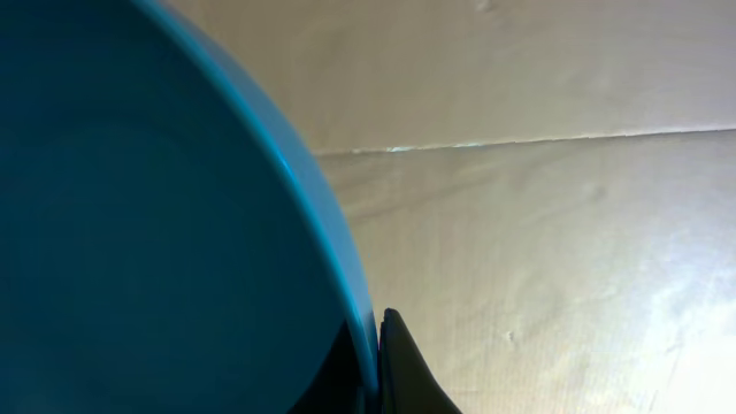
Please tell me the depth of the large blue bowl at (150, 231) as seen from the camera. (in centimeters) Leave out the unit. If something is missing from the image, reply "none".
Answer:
13.1
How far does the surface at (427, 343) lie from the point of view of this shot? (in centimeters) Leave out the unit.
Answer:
39.5
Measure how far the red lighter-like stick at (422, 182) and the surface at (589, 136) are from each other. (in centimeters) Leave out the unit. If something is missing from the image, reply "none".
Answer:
none
